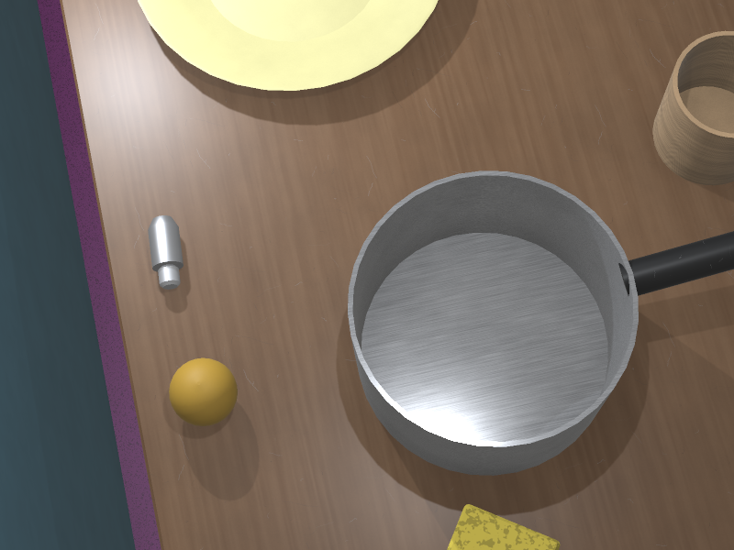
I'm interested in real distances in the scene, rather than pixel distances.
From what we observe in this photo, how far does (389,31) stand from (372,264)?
18.9 cm

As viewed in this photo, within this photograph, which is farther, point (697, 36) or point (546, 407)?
point (697, 36)

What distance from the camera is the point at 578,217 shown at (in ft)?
2.91

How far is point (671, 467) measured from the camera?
916 millimetres

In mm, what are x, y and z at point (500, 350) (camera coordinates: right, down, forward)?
(86, 49, 939)

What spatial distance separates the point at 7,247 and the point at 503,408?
2.157 feet

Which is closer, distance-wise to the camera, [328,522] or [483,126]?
[328,522]

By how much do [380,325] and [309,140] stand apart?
14.2 centimetres

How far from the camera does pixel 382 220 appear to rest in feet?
2.86

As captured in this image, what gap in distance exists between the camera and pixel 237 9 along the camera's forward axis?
102.5 cm

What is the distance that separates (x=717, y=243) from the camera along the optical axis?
33.62 inches

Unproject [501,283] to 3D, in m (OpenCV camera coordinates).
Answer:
(0.088, 0.006, 0.954)

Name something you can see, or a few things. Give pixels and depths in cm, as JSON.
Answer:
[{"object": "pot", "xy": [500, 317], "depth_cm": 94.6}]

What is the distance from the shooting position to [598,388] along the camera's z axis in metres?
0.93

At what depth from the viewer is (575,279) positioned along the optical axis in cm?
95.4

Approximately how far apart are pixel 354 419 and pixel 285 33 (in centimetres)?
27.9

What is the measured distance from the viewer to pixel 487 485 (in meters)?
0.92
